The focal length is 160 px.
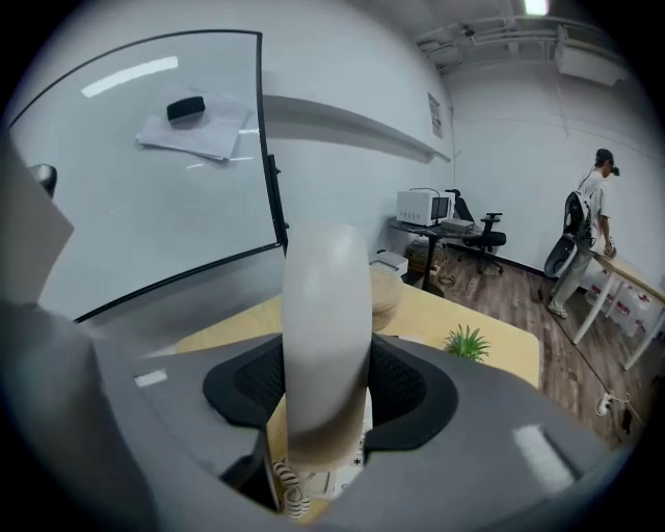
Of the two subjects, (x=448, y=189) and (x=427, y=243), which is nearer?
(x=427, y=243)

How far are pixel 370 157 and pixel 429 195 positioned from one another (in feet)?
1.81

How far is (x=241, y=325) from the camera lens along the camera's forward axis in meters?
0.35

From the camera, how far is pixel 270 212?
0.52 m

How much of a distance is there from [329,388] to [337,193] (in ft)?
3.59

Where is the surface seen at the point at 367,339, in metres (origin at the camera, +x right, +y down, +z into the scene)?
(0.019, 0.043, 0.082)

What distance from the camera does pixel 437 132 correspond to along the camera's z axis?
1.40m

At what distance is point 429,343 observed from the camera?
0.26 meters

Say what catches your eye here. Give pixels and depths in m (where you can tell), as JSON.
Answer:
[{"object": "handset", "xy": [326, 334], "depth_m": 0.075}, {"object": "person", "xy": [588, 243]}]

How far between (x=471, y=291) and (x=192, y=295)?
2472mm

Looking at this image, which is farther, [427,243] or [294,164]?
[427,243]

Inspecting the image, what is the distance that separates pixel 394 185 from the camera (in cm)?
135.2

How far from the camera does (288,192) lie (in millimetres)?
829

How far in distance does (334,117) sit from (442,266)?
193.2 cm

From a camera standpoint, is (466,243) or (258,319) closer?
(258,319)

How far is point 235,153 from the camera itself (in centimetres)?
38.4

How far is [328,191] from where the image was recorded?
0.98 metres

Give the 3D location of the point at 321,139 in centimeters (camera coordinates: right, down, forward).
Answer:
(-7.2, -76.1, 83.2)
